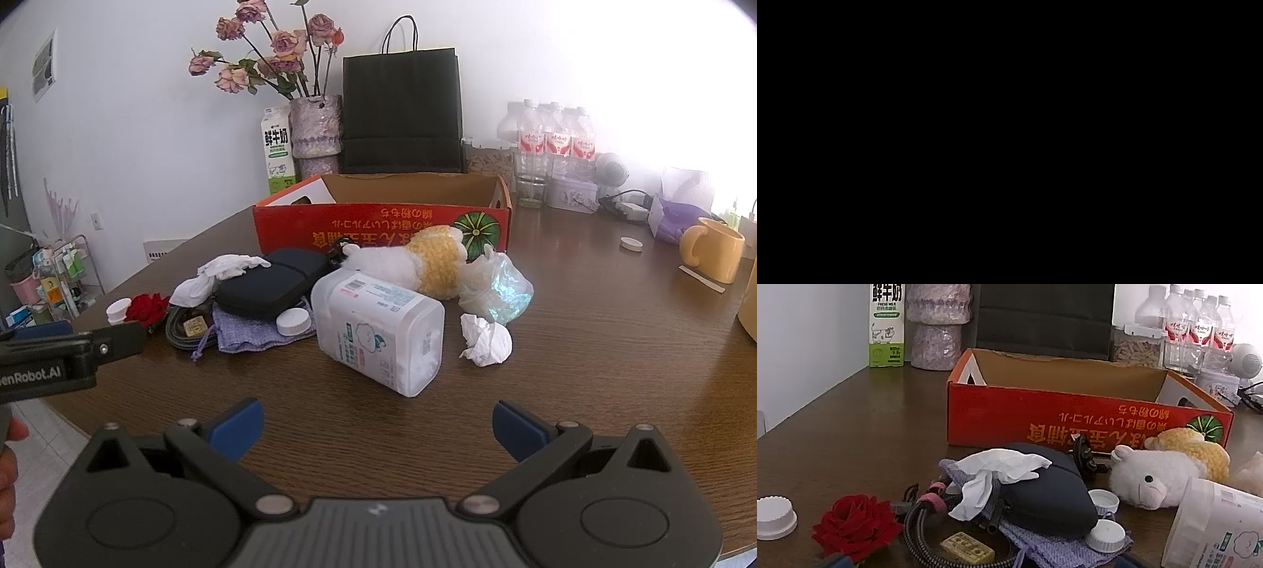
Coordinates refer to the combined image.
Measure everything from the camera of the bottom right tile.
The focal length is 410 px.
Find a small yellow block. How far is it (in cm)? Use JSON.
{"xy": [967, 547], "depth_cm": 26.5}
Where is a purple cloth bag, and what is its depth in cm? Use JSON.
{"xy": [1056, 552], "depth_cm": 25.3}
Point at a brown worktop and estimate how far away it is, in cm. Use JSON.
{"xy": [889, 429], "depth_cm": 48.6}
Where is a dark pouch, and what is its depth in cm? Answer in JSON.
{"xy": [1051, 494], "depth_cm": 27.5}
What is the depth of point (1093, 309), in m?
0.709
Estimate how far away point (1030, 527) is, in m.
0.268
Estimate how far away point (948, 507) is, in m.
0.306
